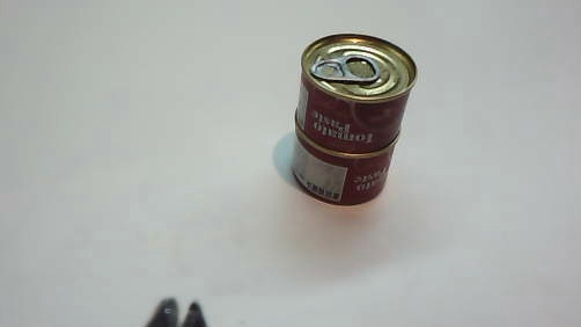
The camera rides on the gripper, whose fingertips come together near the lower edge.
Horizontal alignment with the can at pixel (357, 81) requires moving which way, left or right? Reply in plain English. I'm going with right.
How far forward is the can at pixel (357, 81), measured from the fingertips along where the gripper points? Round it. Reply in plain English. The can at pixel (357, 81): 16 cm.
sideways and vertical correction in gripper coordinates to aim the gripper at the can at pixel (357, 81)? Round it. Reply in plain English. Shift 7 cm right and 3 cm down.
